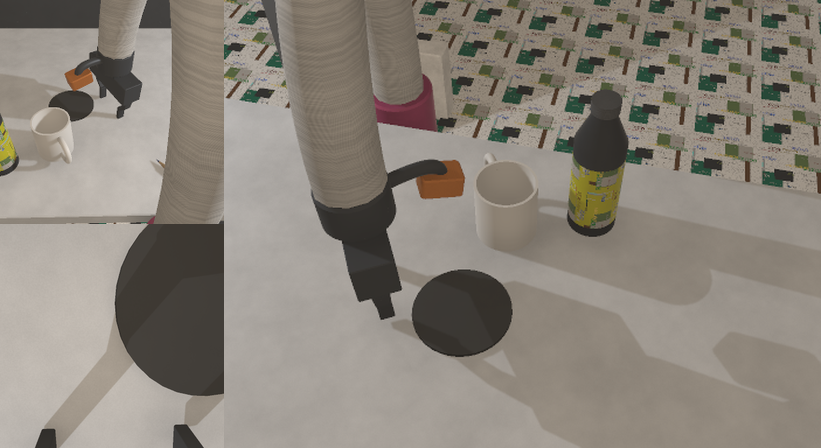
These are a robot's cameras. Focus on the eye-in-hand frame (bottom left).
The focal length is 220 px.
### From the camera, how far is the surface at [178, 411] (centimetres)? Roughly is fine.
13 centimetres

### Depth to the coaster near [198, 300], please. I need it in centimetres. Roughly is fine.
12 centimetres

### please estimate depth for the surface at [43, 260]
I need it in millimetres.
104 millimetres

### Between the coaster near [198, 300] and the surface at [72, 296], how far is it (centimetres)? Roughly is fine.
6 centimetres

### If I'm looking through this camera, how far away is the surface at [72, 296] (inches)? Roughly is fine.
4 inches

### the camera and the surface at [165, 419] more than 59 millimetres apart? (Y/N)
Y

